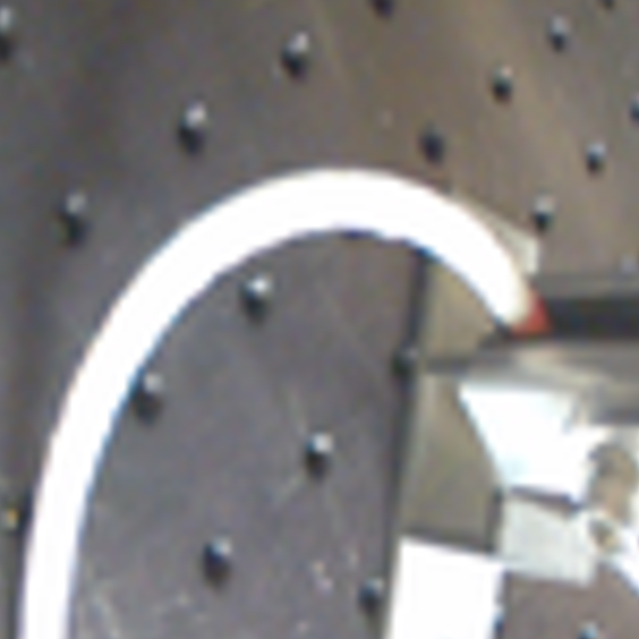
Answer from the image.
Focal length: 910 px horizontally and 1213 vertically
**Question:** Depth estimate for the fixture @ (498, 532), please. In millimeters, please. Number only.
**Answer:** 152

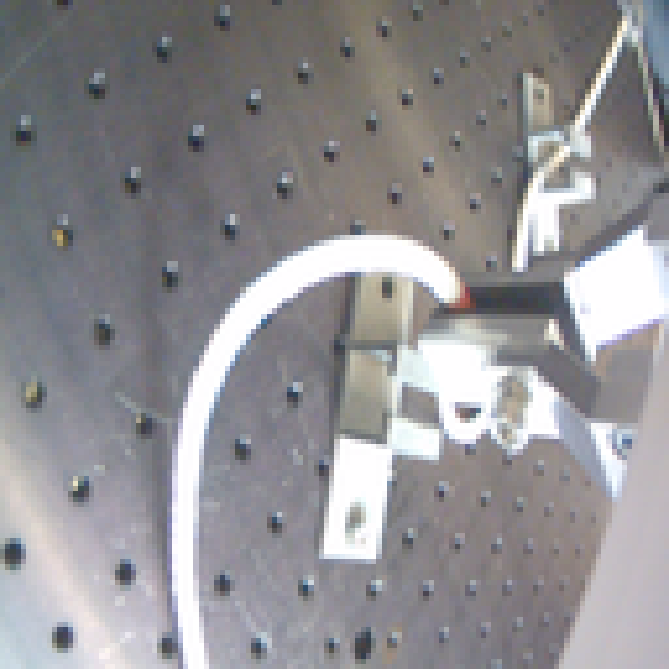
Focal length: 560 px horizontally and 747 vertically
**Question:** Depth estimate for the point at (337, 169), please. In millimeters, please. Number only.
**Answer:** 207

